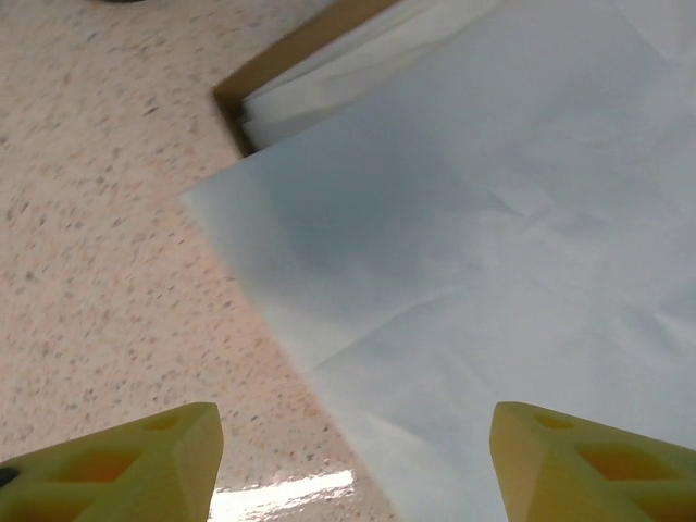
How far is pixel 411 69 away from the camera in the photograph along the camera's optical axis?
0.583 feet

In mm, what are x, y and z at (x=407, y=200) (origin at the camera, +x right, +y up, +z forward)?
(24, 27, 181)

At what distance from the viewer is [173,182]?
0.210m

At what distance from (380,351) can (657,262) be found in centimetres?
12.5

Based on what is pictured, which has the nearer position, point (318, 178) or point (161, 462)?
point (161, 462)

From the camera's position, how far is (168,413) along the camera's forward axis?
8.4 cm

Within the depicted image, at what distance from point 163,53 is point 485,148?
0.530ft

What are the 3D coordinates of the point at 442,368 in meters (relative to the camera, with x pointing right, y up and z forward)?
(0.037, -0.042, 0.172)

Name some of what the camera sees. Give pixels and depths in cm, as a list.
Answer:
- white sheet (489, 219): 18.2 cm

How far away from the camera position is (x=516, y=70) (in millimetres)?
179

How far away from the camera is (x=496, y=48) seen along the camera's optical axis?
0.179 metres

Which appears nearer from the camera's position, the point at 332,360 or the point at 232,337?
the point at 332,360

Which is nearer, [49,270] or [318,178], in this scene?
[318,178]

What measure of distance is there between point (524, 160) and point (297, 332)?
0.392ft

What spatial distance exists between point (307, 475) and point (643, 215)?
0.648 feet

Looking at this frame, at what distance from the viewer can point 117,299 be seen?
8.29 inches

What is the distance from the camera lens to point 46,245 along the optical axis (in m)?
0.209

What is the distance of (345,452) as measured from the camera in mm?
215
